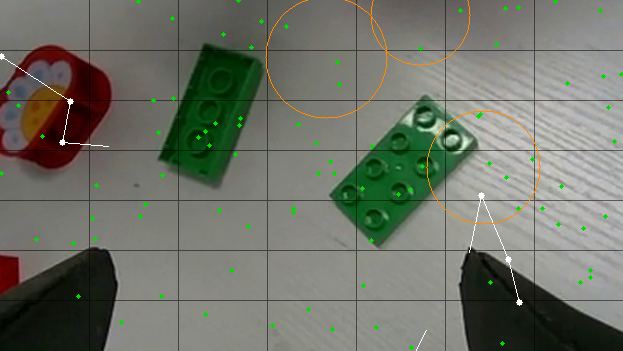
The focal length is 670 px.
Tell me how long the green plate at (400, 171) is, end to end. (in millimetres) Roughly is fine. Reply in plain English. Taking its longest dimension, the green plate at (400, 171) measures about 64 mm.
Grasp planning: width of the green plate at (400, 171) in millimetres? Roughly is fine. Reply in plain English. To grasp the green plate at (400, 171), the gripper must open about 33 mm.
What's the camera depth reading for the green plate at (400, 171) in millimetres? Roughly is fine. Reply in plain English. The estimated depth of the green plate at (400, 171) from the camera is 298 mm.
